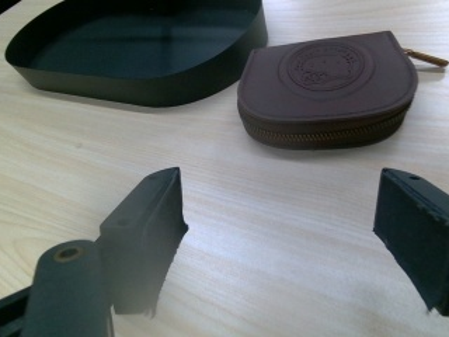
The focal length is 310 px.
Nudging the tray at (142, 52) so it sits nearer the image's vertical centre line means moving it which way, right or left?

Right

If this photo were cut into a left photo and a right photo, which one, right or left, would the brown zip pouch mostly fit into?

Right

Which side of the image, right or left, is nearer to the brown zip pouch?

Right

